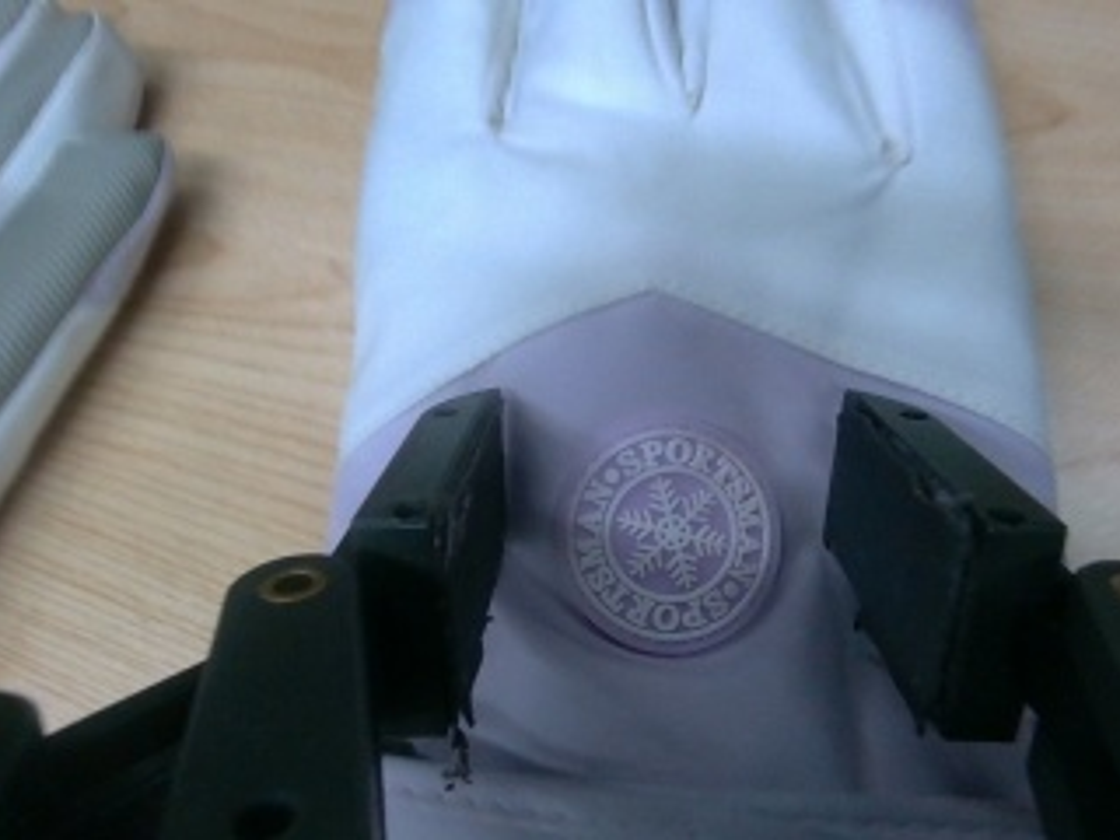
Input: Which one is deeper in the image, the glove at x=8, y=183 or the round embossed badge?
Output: glove
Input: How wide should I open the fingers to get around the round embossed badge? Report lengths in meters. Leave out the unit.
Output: 0.026
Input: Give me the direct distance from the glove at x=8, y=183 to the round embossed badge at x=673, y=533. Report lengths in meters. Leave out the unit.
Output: 0.158
